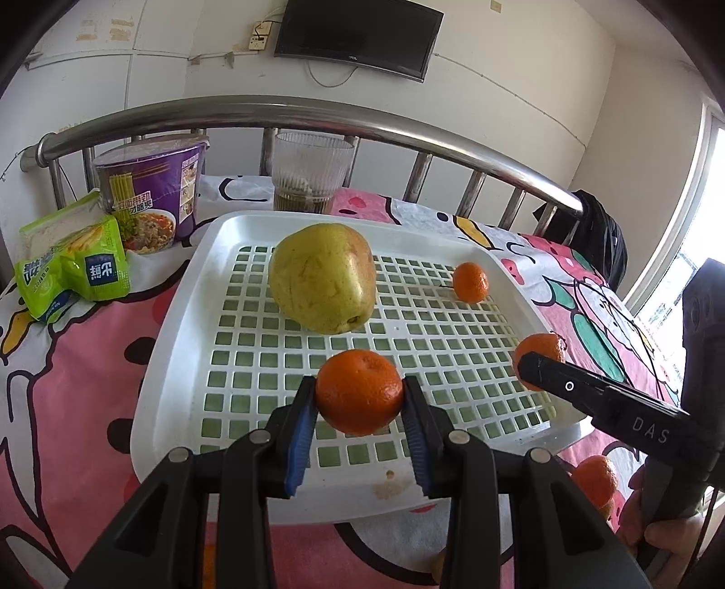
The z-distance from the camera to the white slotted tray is 13 cm.
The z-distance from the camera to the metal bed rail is 37 cm.
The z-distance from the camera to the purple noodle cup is 18 cm.
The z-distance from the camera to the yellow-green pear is 15 cm.
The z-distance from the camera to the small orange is 24 cm.
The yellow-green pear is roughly 7 cm across.
